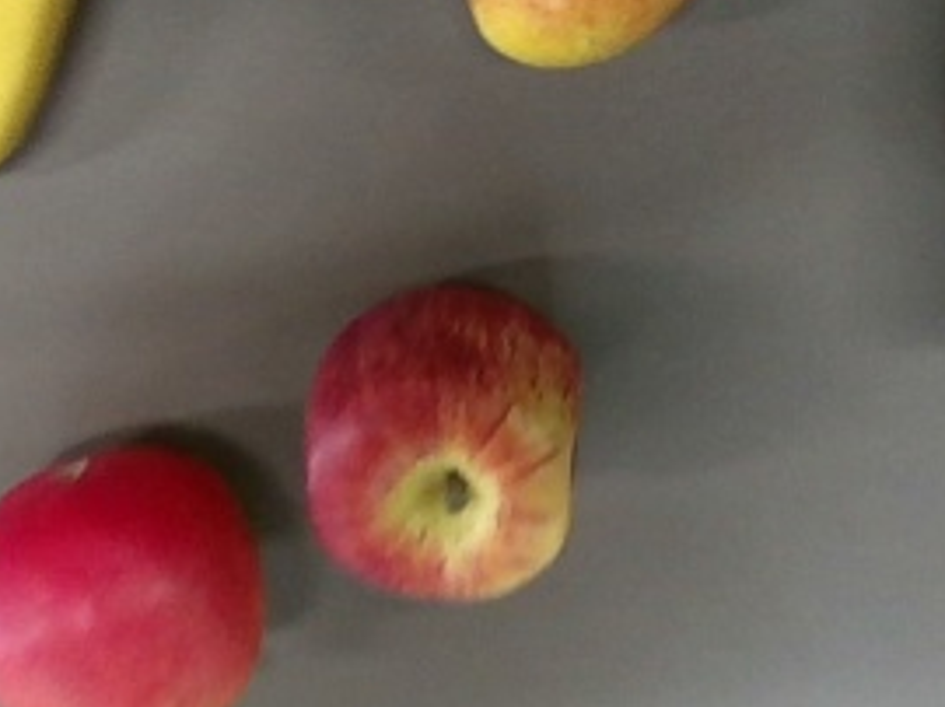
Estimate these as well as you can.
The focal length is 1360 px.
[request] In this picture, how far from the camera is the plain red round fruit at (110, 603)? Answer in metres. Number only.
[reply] 0.324
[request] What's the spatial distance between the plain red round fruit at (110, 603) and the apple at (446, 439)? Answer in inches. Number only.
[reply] 3.7
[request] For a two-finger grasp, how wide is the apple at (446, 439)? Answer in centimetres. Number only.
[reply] 6.1
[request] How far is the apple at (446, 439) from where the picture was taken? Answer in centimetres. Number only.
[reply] 29.8
